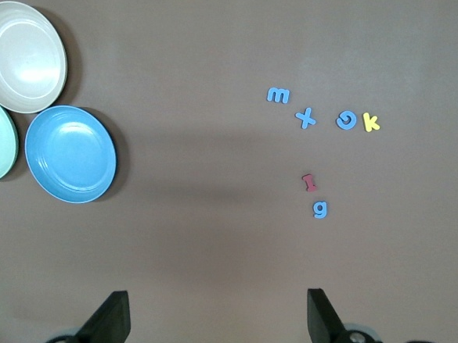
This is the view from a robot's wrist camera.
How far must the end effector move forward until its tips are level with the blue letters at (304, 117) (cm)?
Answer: 39.3
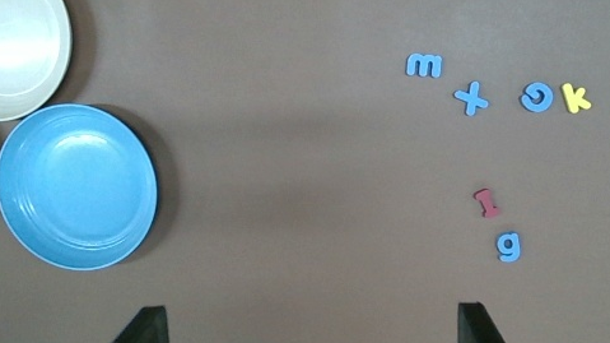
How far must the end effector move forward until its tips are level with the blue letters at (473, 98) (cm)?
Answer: 38.5
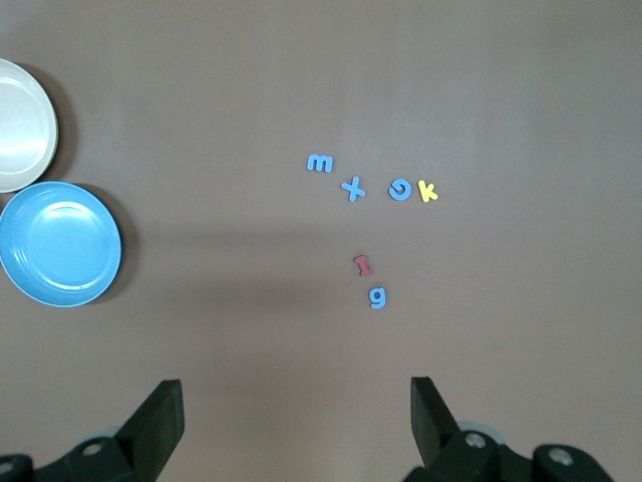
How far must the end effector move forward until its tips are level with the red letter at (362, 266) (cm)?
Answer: 43.9
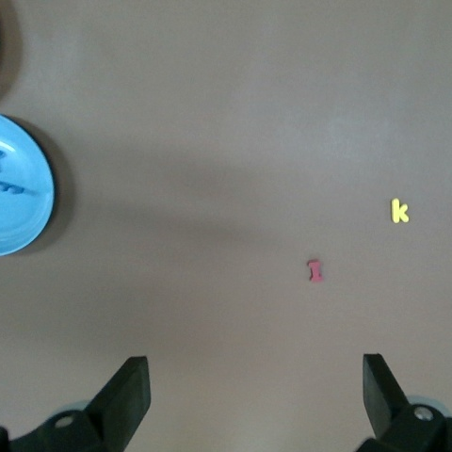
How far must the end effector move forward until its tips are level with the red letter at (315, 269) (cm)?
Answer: 36.7
